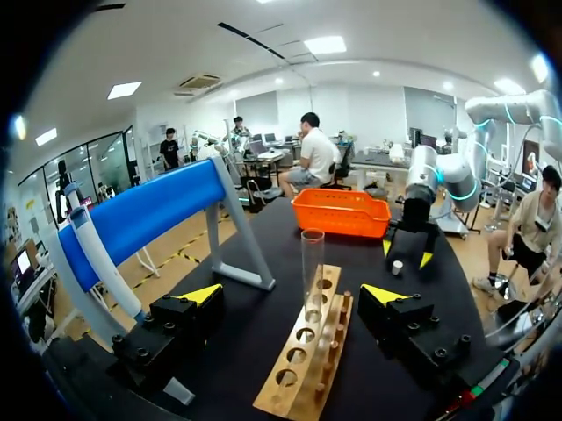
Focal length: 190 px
camera-nearest of the blue stand @ <140, 210> and pixel <242, 110> = blue stand @ <140, 210>
pixel <363, 89> depth value (meters) = 3.842
the tube @ <311, 267> depth from viewpoint (meters) = 0.168
Euclidean the tube @ <311, 267>–the blue stand @ <140, 210> (meters) = 0.202
Distance (pixel <327, 107>, pixel <356, 370>) (meters) = 5.506
pixel <327, 107> behind pixel <146, 307> (depth) (meters) = 3.357
viewer distance to pixel <277, 137> (meters) = 5.440
